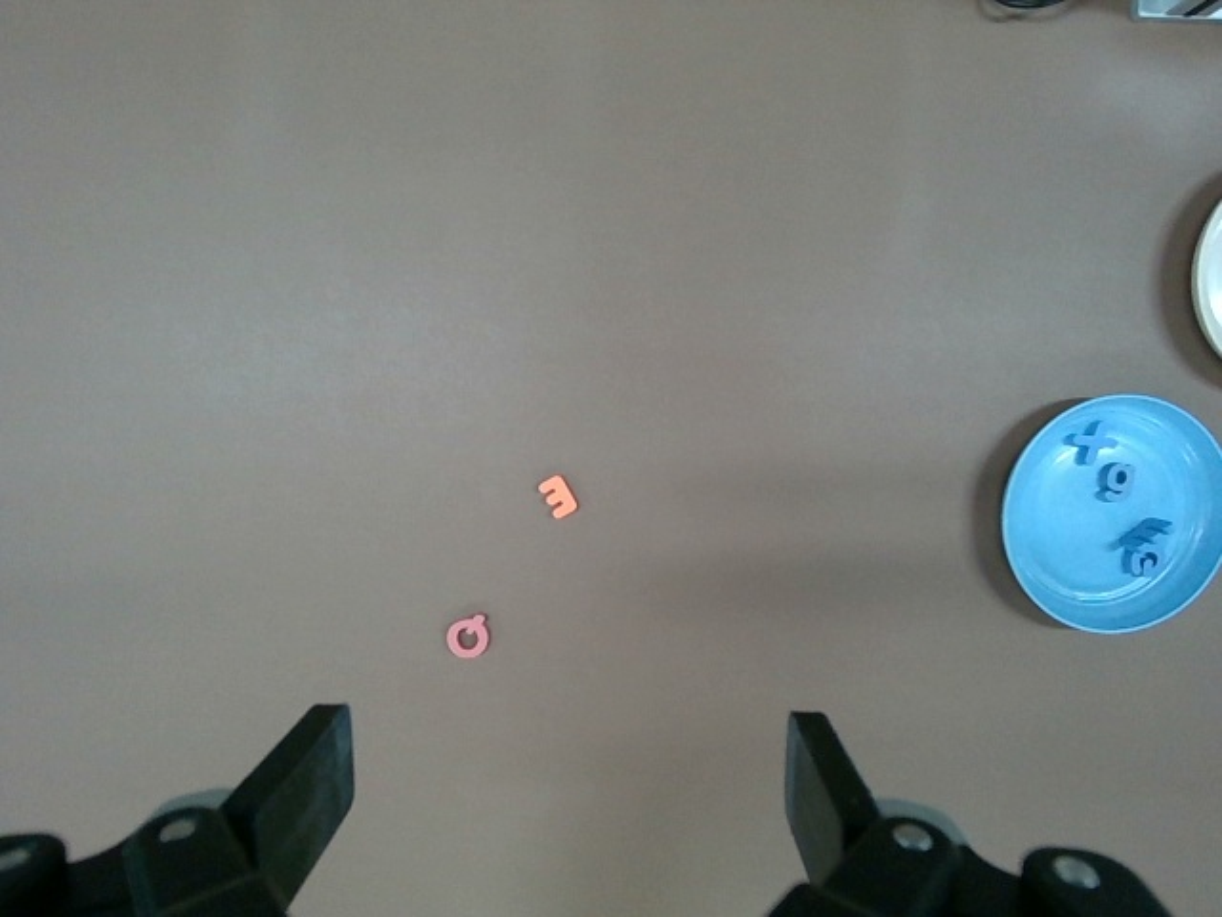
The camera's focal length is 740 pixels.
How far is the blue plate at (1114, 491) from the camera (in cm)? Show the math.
True span ~ 19.7 cm
Edge pixels: (1112, 396), (1112, 633)
Apparent span = 633 - 396 = 237 px
Distance from the camera = focal length * true span / apparent span = 740 * 19.7 / 237 = 61.5 cm
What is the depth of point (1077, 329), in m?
0.614
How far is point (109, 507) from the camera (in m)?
0.585
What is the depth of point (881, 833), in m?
0.107
